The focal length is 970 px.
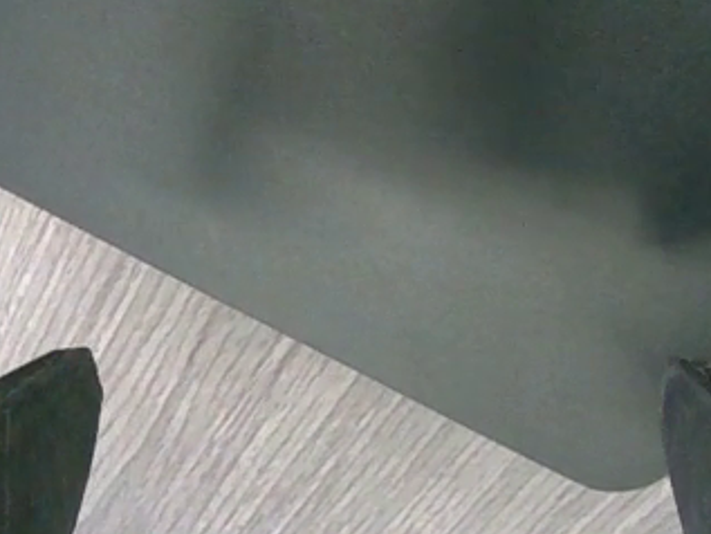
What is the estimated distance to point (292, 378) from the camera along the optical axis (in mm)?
222

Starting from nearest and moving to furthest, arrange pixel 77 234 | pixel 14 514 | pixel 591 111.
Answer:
pixel 14 514 < pixel 591 111 < pixel 77 234

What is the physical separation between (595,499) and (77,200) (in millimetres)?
125

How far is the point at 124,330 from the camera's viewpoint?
231mm

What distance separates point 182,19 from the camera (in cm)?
16.4

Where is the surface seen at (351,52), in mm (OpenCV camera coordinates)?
(-1, -36, 162)

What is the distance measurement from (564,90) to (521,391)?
0.212 feet

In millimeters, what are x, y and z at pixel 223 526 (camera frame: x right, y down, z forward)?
(-34, 67, 255)

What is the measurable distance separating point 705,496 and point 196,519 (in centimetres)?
16.1

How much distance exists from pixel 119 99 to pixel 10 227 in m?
0.067

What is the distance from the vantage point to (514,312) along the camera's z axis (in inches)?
7.23

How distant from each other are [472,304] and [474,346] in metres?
0.010

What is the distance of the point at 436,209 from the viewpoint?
0.175m

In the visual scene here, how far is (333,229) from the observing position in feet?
0.595

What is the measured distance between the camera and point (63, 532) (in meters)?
0.137

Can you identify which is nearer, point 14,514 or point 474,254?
point 14,514

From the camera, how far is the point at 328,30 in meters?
0.160

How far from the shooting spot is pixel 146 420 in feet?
0.800

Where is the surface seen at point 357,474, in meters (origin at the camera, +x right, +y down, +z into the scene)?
(0.001, 0.049, 0.230)

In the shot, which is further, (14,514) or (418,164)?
(418,164)

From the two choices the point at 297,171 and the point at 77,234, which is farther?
the point at 77,234

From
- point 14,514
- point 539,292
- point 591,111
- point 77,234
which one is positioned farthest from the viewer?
point 77,234

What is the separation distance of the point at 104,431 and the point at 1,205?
0.213 feet
